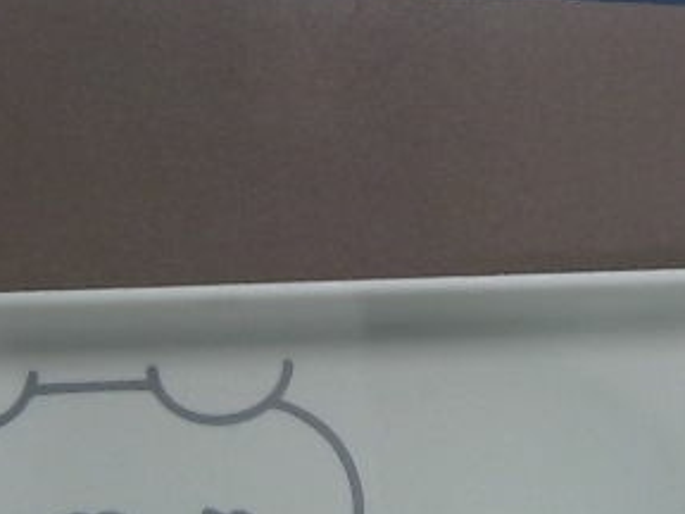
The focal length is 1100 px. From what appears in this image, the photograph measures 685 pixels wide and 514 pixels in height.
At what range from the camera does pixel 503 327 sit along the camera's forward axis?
0.720 ft

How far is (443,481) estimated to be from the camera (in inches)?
8.44

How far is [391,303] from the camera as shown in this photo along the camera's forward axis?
21.8 centimetres

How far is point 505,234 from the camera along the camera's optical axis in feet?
0.735

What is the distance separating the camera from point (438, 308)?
218 mm

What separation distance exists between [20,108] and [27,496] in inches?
3.05

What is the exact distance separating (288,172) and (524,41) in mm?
57

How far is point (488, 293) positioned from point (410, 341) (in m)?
0.018

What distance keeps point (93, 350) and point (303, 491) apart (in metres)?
0.049

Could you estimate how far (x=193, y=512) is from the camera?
8.32 inches

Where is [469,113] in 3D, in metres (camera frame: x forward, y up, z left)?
(0.228, 0.030, -0.026)

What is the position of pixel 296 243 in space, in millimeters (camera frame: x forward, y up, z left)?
(222, 3, 9)

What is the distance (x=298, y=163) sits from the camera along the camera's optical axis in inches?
8.85

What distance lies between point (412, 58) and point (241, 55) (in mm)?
36

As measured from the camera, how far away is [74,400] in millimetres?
214

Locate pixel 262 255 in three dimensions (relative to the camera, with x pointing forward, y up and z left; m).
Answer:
(0.221, 0.000, 0.016)

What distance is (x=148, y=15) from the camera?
229 mm
